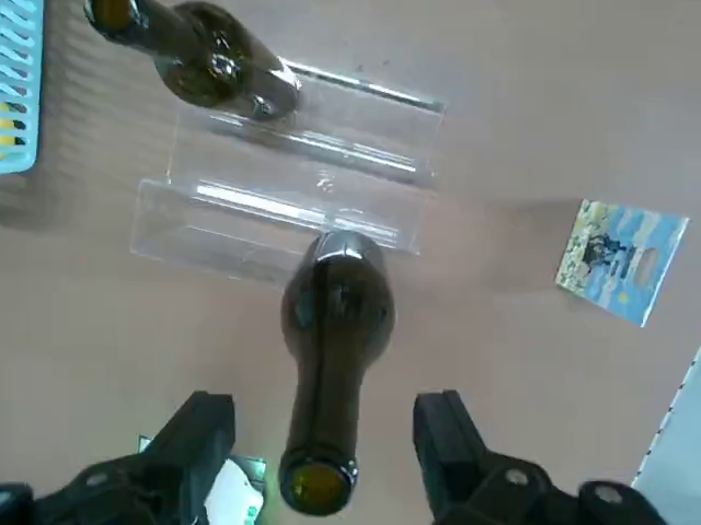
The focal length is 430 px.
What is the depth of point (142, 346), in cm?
61.4
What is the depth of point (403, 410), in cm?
64.1
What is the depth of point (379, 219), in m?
0.57
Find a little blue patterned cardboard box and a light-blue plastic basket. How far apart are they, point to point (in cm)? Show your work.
Little blue patterned cardboard box: at (621, 246), depth ~ 48.5 cm
Light-blue plastic basket: at (20, 112), depth ~ 50.5 cm
Offset across the image ~ 72.8 cm
Depth offset = 50.5 - 48.5 = 2.0 cm
Total distance = sqrt(offset across the image**2 + depth offset**2) = sqrt(72.8**2 + 2.0**2) = 72.8 cm
